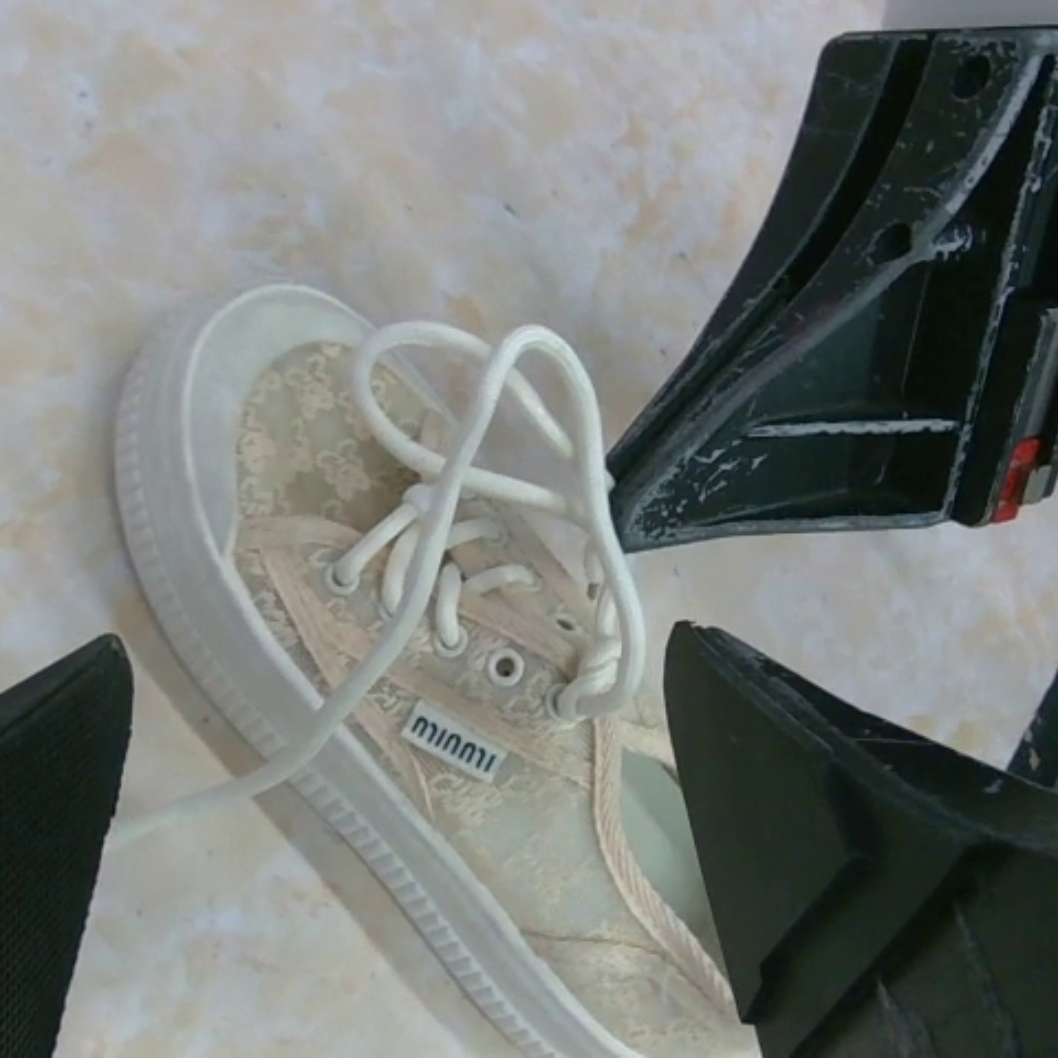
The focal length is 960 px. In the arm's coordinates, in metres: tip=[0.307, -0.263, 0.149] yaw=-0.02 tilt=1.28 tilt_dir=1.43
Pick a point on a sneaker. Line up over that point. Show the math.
Sneaker: pixel (391, 638)
Where the gripper would land: (228, 768)
Error right in the image: about 0.020 m
Error up in the image: about 0.019 m
Image right, in the arm's axes = (cos(yaw), sin(yaw)) = (cos(-0.02), sin(-0.02)) = (1.000, -0.020)
Image up, in the arm's axes = (-sin(yaw), cos(yaw)) = (0.020, 1.000)
Move = error right * image right + error up * image up = 0.020 * (1.000, -0.020) + 0.019 * (0.020, 1.000) = (0.020, 0.019) m
Target = tip + move = (0.307, -0.263) + (0.020, 0.019) = (0.327, -0.244) m
Distance to move = sqrt(0.020^2 + 0.019^2) = 0.028 m
Already lined up (within 0.02 m)? 0.028 >= 0.02, so no
